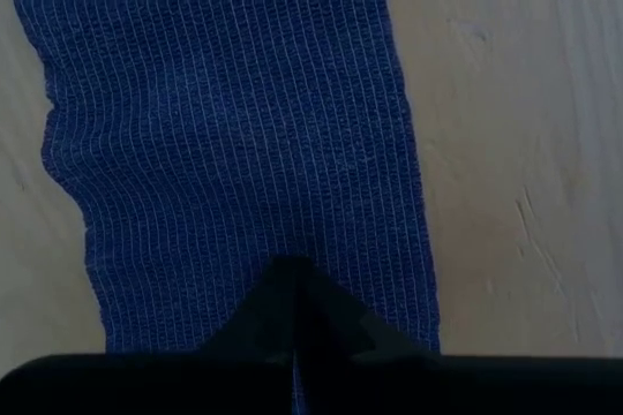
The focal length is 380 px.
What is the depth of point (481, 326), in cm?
10.3
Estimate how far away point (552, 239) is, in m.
0.10
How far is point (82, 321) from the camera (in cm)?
11.3
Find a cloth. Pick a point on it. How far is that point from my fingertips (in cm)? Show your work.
Where the fingertips would meet: at (295, 273), depth ≈ 10.9 cm
Cloth: at (230, 153), depth ≈ 10.1 cm
Forward = object depth − fingertip depth = 10.1 − 10.9 = -0.8 cm
Right of the fingertips ≈ -1.8 cm
Down from the fingertips ≈ -3.4 cm
Straight-line distance = √(forward² + right² + down²) = √((-0.8)² + (-1.8)² + (-3.4)²) = 3.9 cm
